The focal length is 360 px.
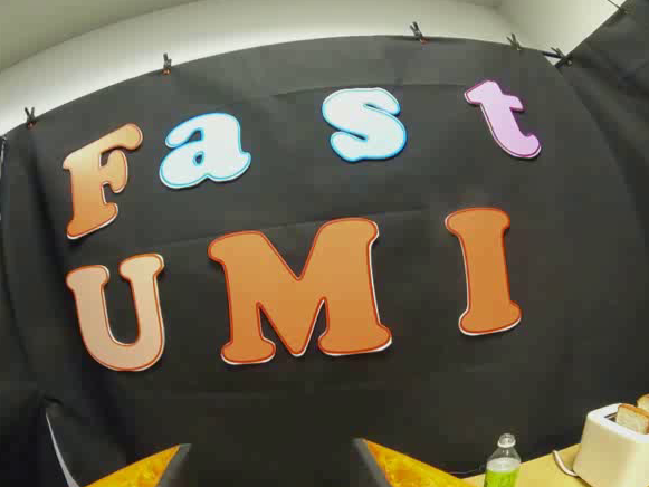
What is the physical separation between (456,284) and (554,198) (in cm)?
37.5

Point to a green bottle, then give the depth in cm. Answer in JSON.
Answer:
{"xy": [500, 470], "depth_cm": 40.6}

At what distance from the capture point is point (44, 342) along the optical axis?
756mm

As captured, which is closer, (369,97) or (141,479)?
(141,479)

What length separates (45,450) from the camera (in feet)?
2.085

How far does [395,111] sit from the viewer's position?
79.0 cm

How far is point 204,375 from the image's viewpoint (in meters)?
0.695

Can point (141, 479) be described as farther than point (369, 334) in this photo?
No

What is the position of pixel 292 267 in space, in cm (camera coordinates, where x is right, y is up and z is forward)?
(-6.5, -5.5, 71.8)

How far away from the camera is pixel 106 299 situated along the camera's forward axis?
2.488ft

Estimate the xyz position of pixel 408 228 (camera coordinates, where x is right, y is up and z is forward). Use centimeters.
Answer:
(17.5, 3.9, 72.9)

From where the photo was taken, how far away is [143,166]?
82.1cm

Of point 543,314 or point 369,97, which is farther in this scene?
point 369,97

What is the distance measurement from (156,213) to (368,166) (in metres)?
0.504

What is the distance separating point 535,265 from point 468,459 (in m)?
0.507

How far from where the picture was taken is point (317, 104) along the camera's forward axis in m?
0.808

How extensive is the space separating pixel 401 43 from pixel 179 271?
0.923 metres

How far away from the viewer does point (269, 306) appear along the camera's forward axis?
70.4 centimetres
